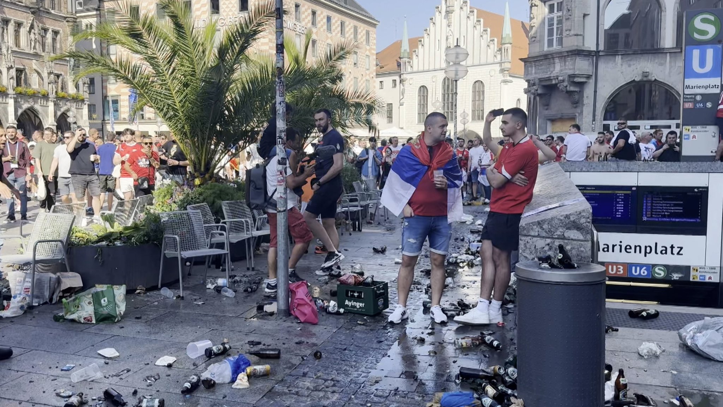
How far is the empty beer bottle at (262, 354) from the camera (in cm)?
543.4
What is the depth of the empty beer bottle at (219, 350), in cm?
551.6
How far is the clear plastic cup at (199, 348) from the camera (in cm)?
557.4
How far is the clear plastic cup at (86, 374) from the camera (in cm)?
504.7
